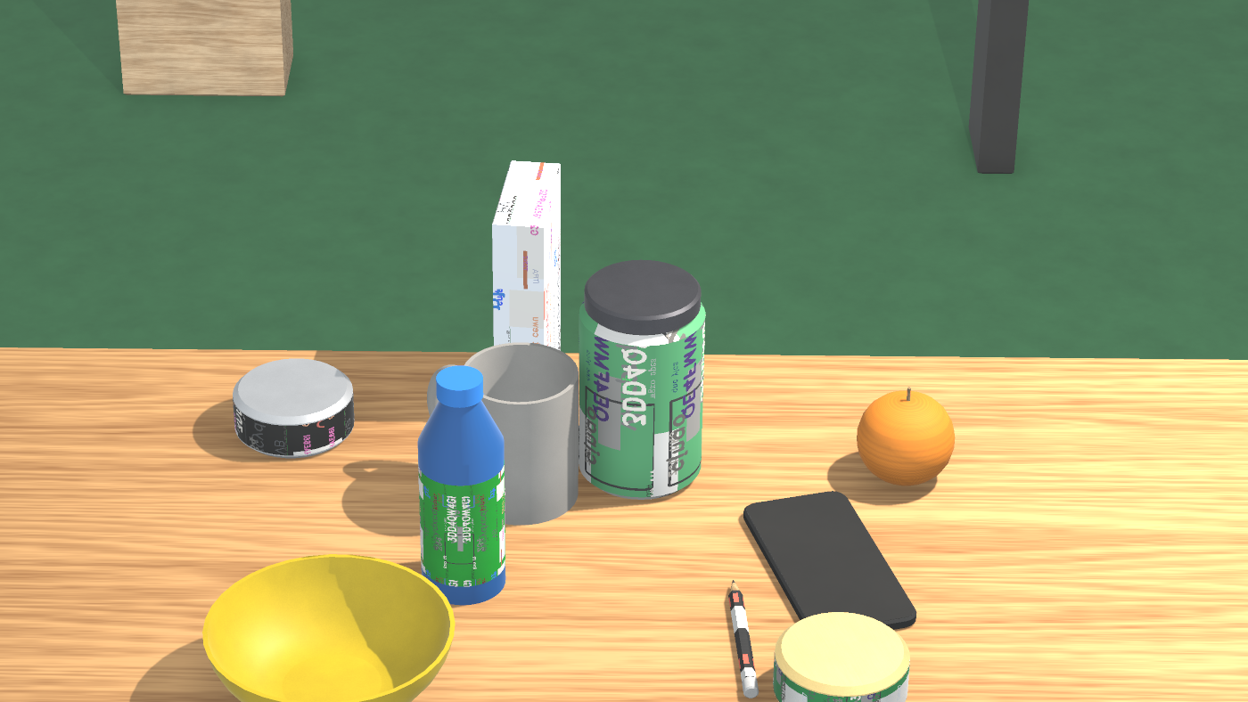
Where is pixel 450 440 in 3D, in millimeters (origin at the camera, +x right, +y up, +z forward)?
(-111, -57, 1987)

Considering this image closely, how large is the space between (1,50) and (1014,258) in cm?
163.2

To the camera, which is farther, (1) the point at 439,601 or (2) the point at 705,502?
(2) the point at 705,502

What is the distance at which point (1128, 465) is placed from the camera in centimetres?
219.5

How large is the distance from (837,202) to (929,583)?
7.899 feet

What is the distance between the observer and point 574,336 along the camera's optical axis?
4.131m

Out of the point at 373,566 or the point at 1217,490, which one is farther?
the point at 1217,490

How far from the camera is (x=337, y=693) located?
1.959m

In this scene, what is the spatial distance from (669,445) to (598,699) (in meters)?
0.231

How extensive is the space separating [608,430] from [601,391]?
30 mm

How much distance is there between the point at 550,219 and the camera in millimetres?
2187

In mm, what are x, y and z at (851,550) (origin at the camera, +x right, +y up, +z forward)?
(153, -134, 2089)

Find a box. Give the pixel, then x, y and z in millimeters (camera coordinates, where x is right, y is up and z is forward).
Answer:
[528,256], at (-67, 66, 2162)

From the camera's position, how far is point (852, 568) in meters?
2.072

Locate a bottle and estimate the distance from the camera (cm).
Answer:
[462,492], 199.9 cm

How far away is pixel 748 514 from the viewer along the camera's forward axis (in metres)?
2.125

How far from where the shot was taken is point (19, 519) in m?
2.124

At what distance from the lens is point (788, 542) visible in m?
2.096

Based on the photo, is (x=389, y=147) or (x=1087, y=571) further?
(x=389, y=147)
